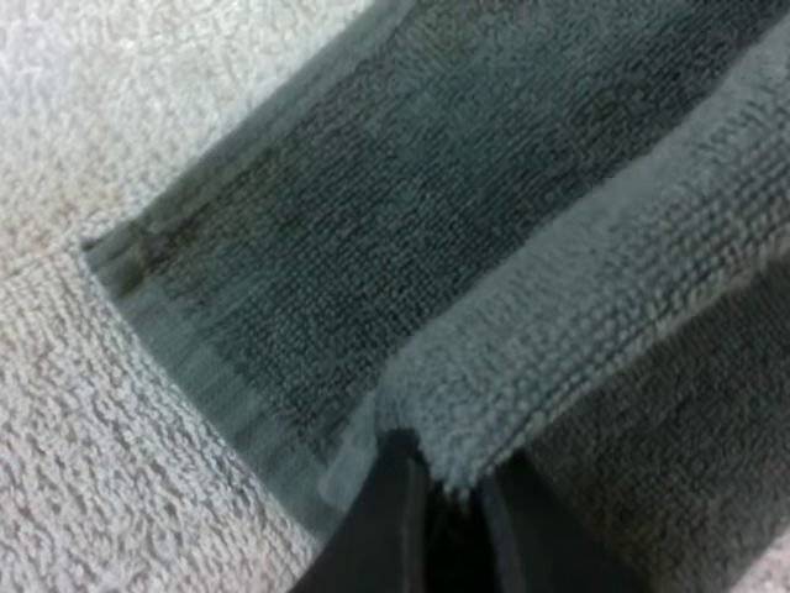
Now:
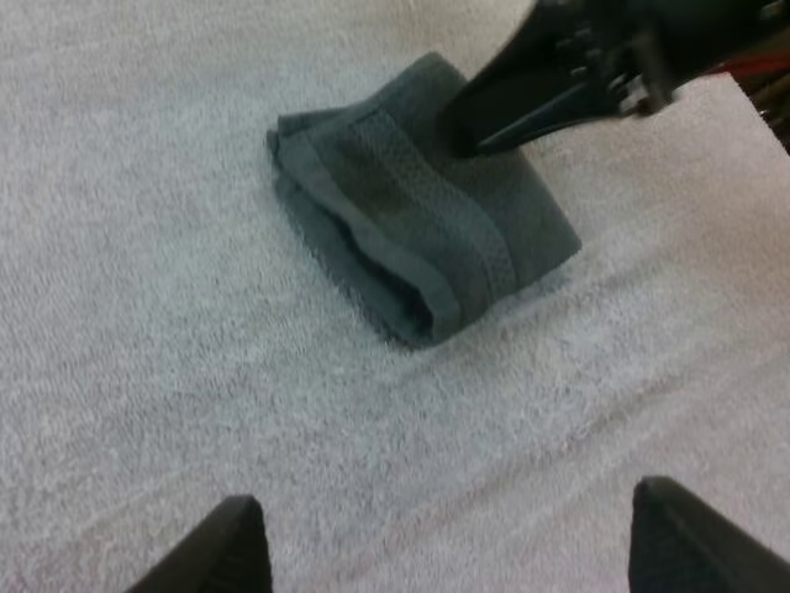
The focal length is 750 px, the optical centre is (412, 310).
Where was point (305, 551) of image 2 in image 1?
out of view
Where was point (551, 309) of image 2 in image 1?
out of view
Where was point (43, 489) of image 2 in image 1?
out of view
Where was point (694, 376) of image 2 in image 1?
out of view
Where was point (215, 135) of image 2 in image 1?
out of view
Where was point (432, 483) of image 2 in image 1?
out of view
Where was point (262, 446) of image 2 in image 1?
out of view
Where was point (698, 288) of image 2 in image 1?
out of view
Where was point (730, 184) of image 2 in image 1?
out of view
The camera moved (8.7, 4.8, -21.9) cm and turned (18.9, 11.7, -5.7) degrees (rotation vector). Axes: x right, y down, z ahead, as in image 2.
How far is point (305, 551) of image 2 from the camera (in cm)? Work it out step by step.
Match in image 1: out of view, so can't triangulate
Estimated depth: about 31.6 cm
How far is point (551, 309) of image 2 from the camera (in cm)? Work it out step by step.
Match in image 1: out of view, so can't triangulate
Estimated depth: about 41.1 cm
